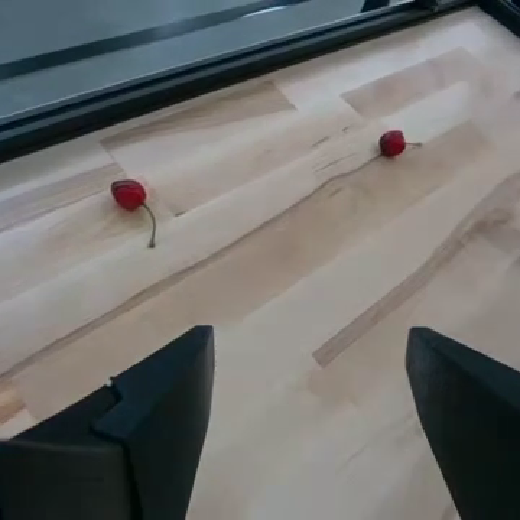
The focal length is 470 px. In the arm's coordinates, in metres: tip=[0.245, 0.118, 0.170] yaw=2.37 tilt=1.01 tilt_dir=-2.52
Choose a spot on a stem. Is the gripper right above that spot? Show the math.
Stem: at (152, 244)
Spot straight below the gripper: (200, 488)
Offset right in the picture ~ -0.047 m
Offset up in the picture ~ 0.147 m
Picture right, in the arm's axes = (cos(yaw), sin(yaw)) = (cos(2.37), sin(2.37)) = (-0.717, 0.697)
Picture up, in the arm's axes = (-sin(yaw), cos(yaw)) = (-0.697, -0.717)
Move = offset right * picture right + offset up * picture up = -0.047 * (-0.717, 0.697) + 0.147 * (-0.697, -0.717) = (-0.069, -0.138) m
Goal = tip + move = (0.245, 0.118) + (-0.069, -0.138) = (0.176, -0.020) m
Length of the move = sqrt((-0.069)**2 + (-0.138)**2) = 0.154 m
Lined up (within 0.02 m)? 0.154 >= 0.02, so no
